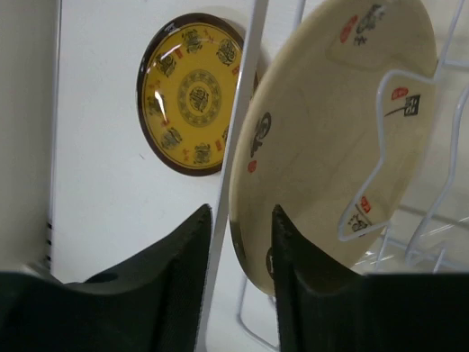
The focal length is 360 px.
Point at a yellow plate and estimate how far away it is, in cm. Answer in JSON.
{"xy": [188, 72], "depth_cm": 34.6}
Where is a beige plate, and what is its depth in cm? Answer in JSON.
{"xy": [306, 151], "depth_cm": 15.3}
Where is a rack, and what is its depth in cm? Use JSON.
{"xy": [435, 253], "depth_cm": 23.4}
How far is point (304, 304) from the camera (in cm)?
5.7
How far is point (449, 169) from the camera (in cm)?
22.3
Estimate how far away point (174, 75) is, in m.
0.356
